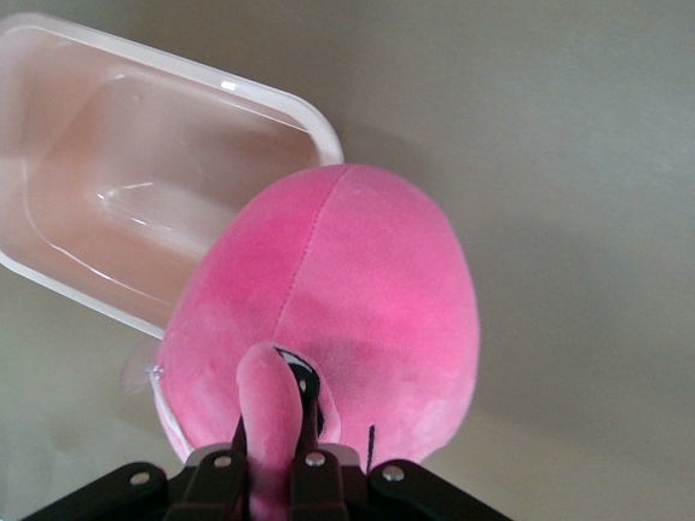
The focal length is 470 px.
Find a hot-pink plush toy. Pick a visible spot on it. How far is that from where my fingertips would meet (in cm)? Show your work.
Where the fingertips would meet: at (280, 422), depth ≈ 16.4 cm
Hot-pink plush toy: at (339, 268), depth ≈ 19.2 cm
Forward = object depth − fingertip depth = 19.2 − 16.4 = 2.8 cm
Right of the fingertips ≈ 2.2 cm
Down from the fingertips ≈ -5.3 cm
Straight-line distance = √(forward² + right² + down²) = √(2.8² + 2.2² + (-5.3)²) = 6.4 cm
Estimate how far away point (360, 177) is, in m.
0.222
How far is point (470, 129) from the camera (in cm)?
44.2
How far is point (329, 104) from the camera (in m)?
0.468
